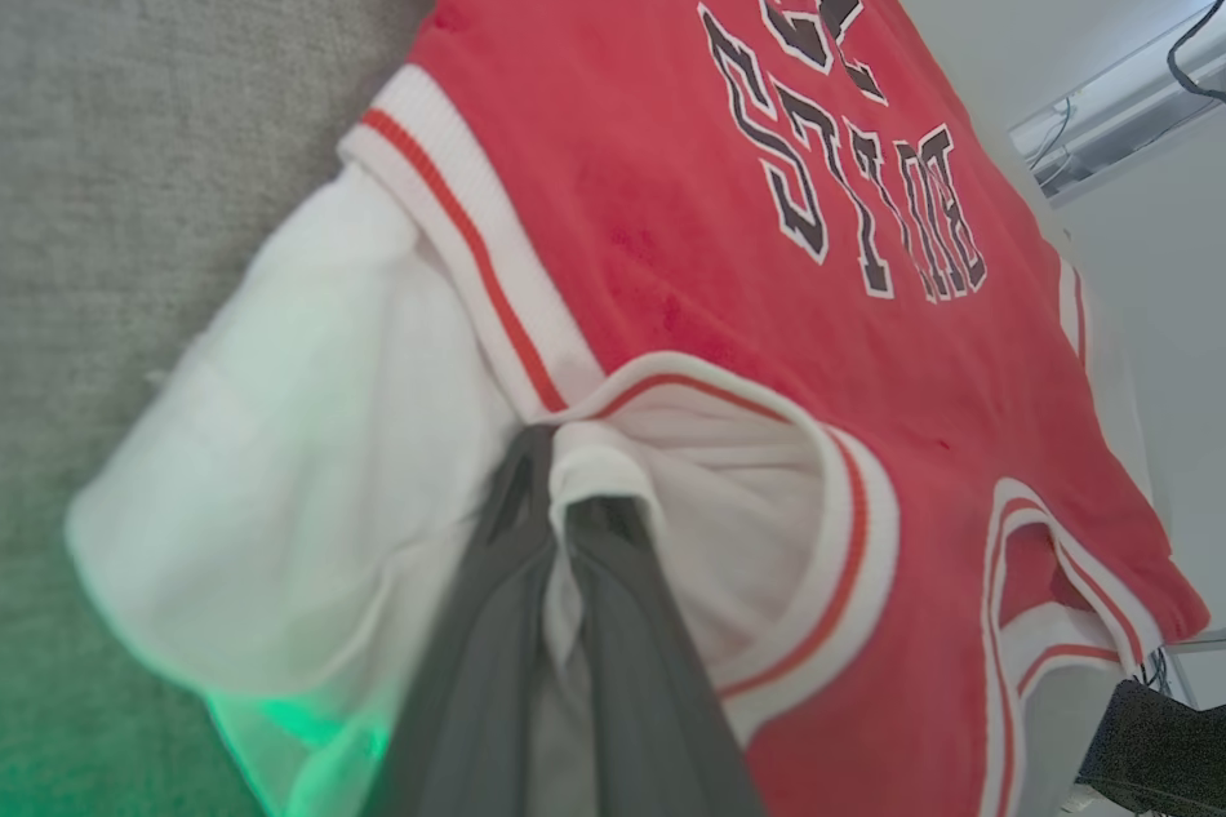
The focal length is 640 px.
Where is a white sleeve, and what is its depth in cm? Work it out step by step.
Position in the image: (267, 528)
Endpoints: (173, 679), (457, 297)
Size in pixels = sqrt((457 - 173)^2 + (679 - 297)^2) = 476 px
Physical size: about 5.3 cm
Depth = focal length * physical size / size in pixels = 640 * 5.3 / 476 = 7.1 cm
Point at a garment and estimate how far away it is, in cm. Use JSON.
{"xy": [669, 240], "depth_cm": 11.4}
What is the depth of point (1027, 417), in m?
0.216
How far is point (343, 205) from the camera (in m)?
0.084
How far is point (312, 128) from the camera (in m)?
0.088
